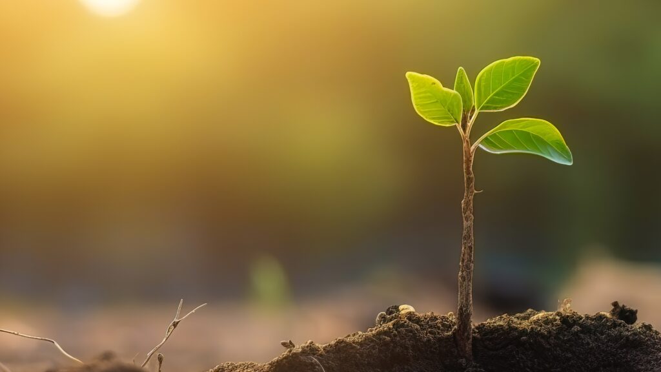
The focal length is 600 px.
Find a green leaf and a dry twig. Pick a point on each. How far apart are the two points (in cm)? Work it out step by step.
Green leaf: pixel (527, 139), depth ≈ 27.5 cm
Dry twig: pixel (170, 329), depth ≈ 28.6 cm
Gap across the image ≈ 19.0 cm
Depth gap = 28.6 - 27.5 = 1.1 cm
Total distance = √(gap across the image² + depth gap²) = √(19.0² + 1.1²) = 19.0 cm
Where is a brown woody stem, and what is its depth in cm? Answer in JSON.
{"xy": [465, 259], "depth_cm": 27.5}
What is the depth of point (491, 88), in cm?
27.4
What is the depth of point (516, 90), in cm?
27.4
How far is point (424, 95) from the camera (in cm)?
26.6
